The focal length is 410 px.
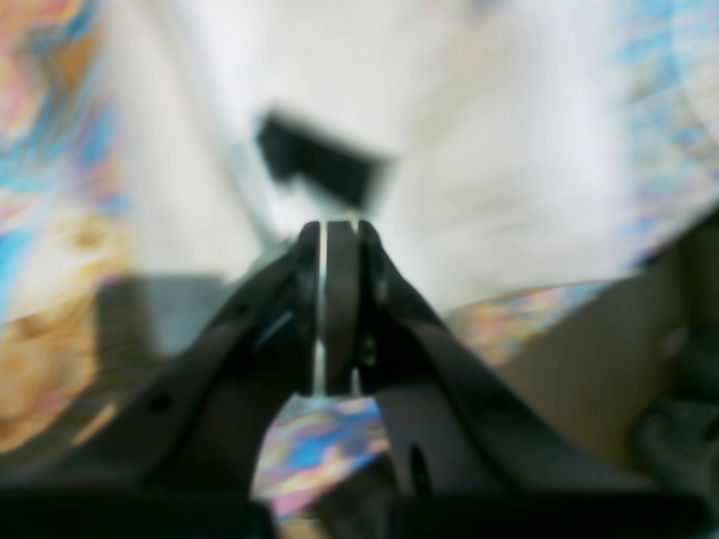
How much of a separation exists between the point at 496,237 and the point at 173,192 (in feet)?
0.58

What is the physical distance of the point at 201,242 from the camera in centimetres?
16.4

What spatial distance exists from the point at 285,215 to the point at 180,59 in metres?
0.07

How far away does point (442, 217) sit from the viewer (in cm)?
22.5

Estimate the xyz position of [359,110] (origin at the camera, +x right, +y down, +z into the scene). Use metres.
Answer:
(-0.001, -0.078, 0.201)

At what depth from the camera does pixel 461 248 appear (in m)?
0.23

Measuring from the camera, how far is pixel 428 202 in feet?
0.72

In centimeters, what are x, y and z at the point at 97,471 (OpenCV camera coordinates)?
(-3.3, 2.5, 4.9)

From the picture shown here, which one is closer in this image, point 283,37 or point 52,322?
point 52,322

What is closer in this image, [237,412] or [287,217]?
[237,412]

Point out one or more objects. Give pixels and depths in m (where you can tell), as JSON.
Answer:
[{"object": "white shirt", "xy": [450, 150], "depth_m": 0.227}, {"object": "black tag", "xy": [318, 162]}]

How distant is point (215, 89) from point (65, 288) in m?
0.10

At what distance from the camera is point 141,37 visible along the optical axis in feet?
0.50

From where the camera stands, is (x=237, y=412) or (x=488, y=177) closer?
(x=237, y=412)

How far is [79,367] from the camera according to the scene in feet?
0.47

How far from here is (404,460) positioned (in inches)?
3.39

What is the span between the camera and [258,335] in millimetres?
81

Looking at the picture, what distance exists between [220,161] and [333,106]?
6.2 centimetres
